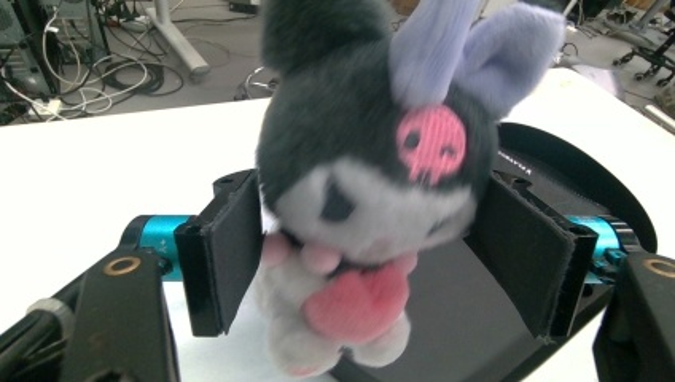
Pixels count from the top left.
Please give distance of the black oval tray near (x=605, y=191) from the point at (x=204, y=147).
13.0 in.

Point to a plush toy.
(x=363, y=183)

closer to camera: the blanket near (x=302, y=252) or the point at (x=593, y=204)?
Blanket not visible.

